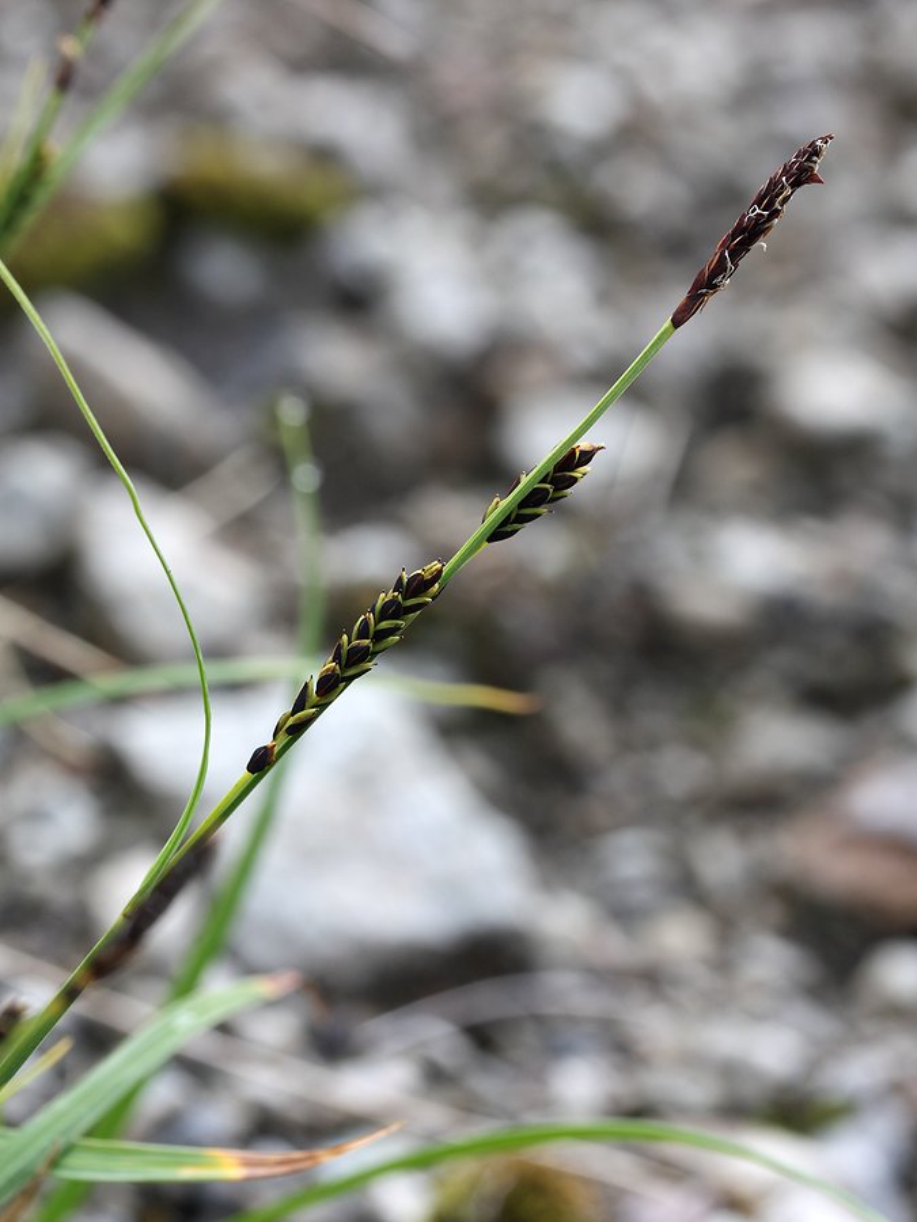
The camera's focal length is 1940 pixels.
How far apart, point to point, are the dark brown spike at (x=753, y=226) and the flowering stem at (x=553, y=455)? 2.0 cm
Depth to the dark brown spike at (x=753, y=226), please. 13.0 cm
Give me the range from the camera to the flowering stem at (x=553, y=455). 13.4 cm
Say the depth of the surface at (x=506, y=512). 13.4 cm
